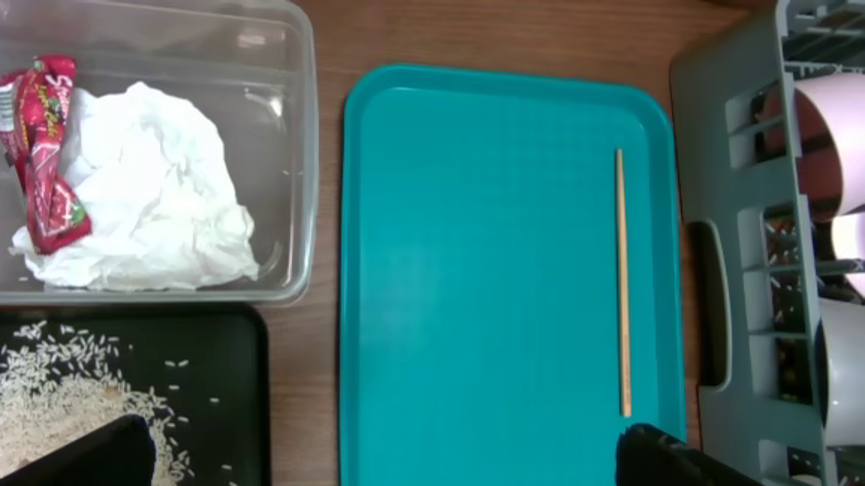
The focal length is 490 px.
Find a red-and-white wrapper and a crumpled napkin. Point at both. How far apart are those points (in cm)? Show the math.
Red-and-white wrapper: at (42, 150), depth ≈ 31.3 cm
Crumpled napkin: at (153, 210), depth ≈ 34.5 cm
Difference in the image plane ≈ 6.8 cm
Depth difference = 34.5 - 31.3 = 3.2 cm
Distance = √(difference in the image plane² + depth difference²) = √(6.8² + 3.2²) = 7.5 cm
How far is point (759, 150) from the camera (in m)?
0.395
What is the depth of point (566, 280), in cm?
43.0
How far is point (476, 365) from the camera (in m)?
0.408
